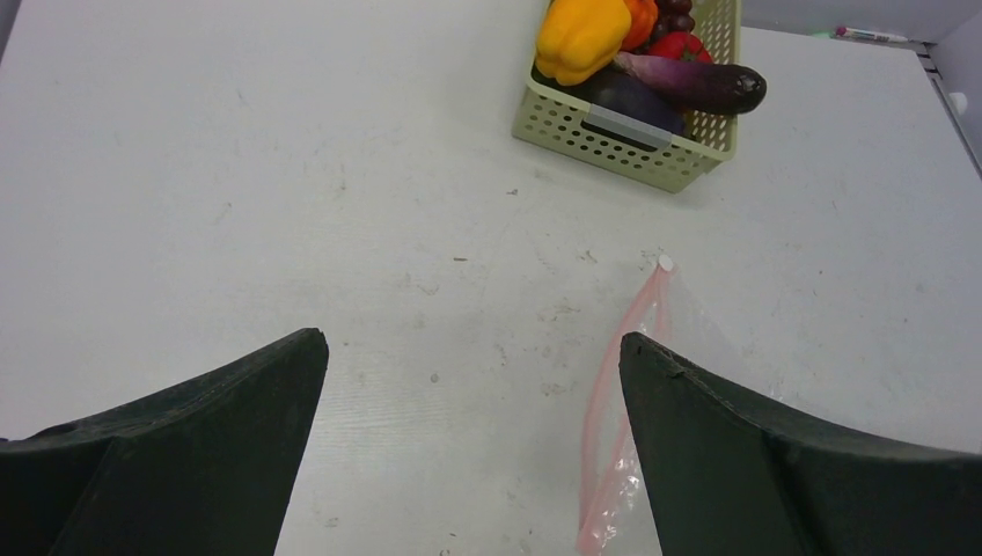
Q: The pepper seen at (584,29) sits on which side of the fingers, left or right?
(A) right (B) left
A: A
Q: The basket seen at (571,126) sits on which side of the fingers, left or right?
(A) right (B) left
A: A
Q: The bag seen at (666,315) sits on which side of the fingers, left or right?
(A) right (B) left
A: A
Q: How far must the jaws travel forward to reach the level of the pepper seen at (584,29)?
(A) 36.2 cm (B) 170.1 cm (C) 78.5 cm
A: A
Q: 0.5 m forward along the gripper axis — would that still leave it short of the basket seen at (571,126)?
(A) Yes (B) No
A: B
